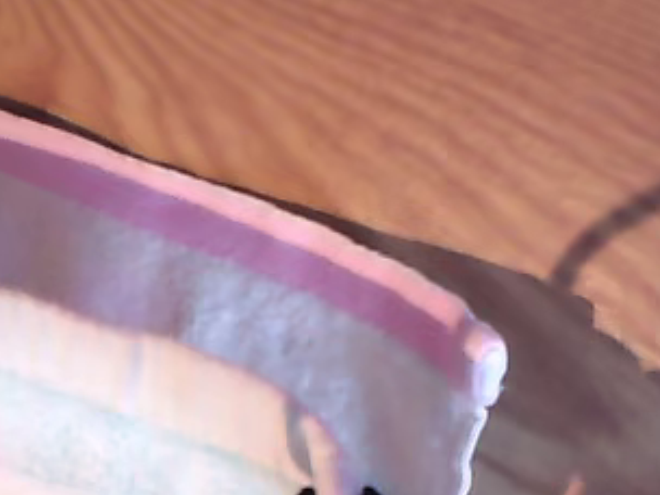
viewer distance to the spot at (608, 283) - 16.2 centimeters
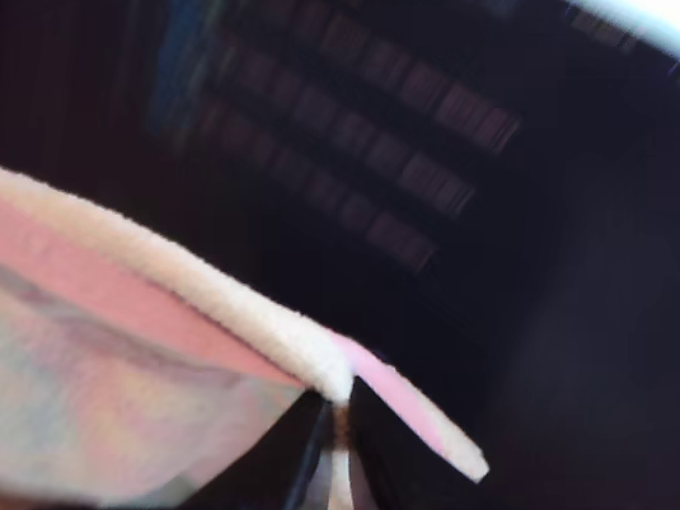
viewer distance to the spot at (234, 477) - 8.5 centimeters
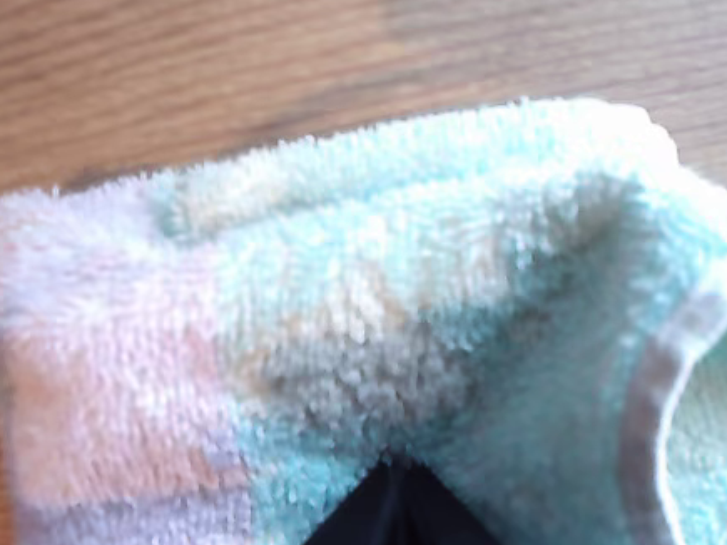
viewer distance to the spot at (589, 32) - 12.9 centimeters
